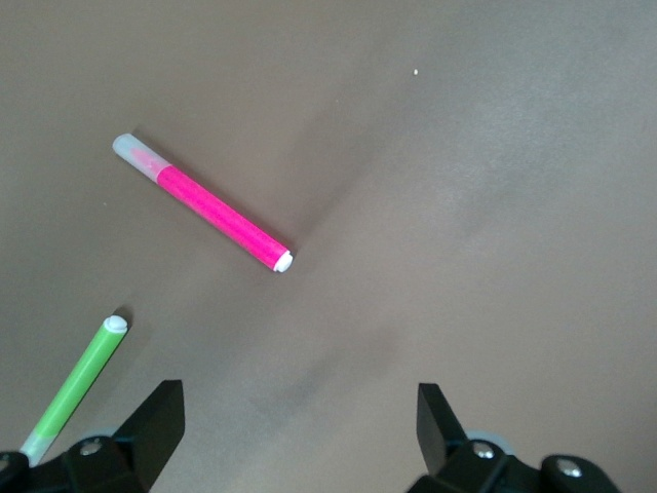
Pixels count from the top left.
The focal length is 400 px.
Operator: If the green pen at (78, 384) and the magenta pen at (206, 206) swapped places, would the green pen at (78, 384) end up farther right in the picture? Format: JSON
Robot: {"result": "yes"}
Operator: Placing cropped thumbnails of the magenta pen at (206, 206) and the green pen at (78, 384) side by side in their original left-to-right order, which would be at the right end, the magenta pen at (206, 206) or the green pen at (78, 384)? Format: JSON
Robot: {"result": "the magenta pen"}
